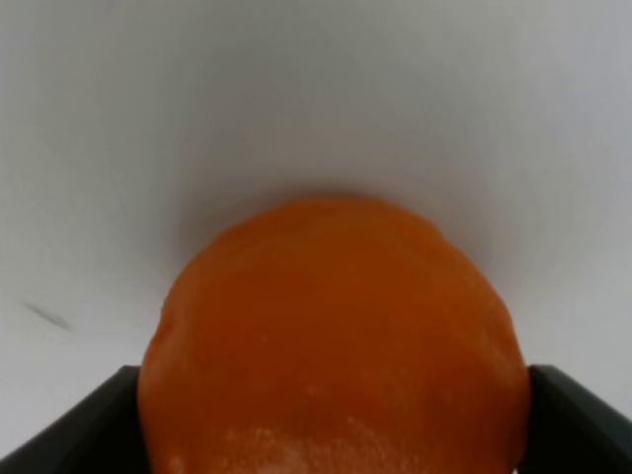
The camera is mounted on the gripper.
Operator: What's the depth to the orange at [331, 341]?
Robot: About 0.085 metres.
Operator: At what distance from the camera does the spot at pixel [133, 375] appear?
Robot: About 0.114 metres from the camera.
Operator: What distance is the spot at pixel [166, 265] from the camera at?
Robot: Close to 0.132 metres.
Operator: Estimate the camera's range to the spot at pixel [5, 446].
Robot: It's about 0.162 metres away.
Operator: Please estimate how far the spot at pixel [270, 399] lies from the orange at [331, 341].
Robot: Just about 0.012 metres.
